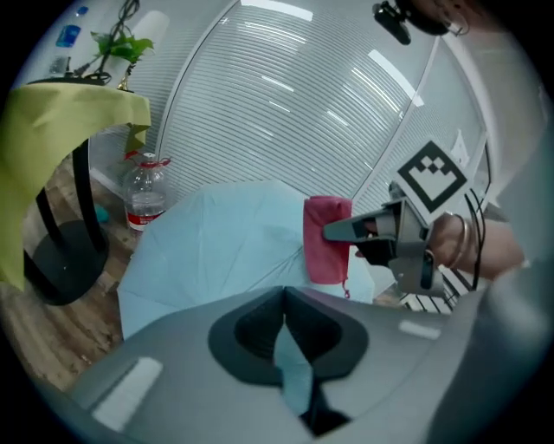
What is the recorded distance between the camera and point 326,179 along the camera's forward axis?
640 mm

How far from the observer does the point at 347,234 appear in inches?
6.51

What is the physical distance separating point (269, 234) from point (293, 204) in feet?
0.431

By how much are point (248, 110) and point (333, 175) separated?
52.2cm

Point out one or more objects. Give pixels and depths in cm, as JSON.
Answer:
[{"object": "umbrella", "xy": [216, 251], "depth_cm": 26.1}, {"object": "cloth", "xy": [322, 260], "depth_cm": 21.1}]

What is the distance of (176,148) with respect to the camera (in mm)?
539

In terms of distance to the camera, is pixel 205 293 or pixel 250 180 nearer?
pixel 205 293

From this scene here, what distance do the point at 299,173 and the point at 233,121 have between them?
40.4 cm

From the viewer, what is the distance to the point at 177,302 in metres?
0.190

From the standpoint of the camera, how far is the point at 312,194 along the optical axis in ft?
2.231

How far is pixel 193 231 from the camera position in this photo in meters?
0.285

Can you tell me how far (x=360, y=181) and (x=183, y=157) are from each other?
38.27 inches

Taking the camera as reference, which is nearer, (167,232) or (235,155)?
(167,232)

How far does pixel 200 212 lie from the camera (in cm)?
31.9

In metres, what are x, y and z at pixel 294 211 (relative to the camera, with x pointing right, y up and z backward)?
(0.044, 0.030, -0.369)

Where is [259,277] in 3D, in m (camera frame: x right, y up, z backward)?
(-0.039, -0.110, -0.245)

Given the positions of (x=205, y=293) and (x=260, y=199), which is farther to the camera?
(x=260, y=199)

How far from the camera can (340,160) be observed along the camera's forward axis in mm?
593
